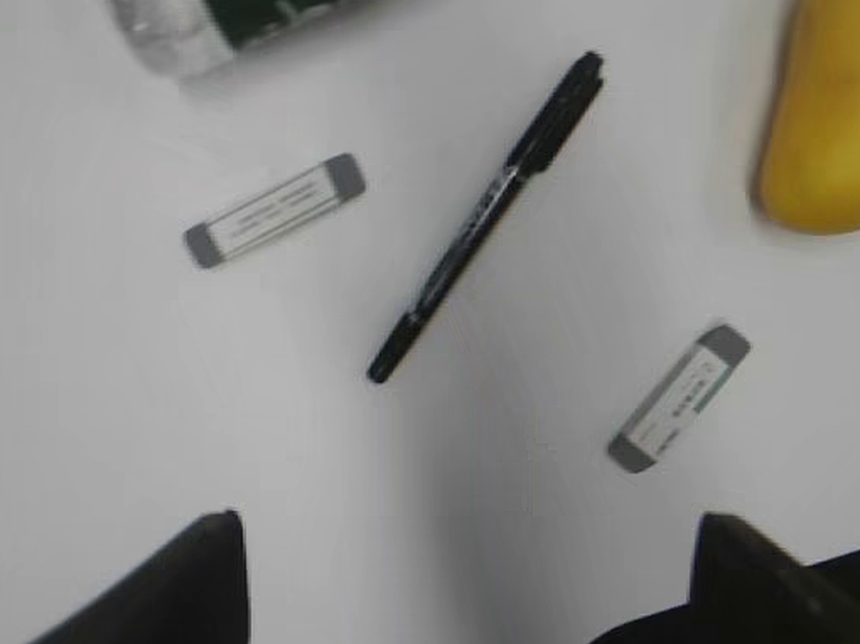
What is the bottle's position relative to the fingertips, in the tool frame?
85 mm left, 77 mm up, 177 mm forward
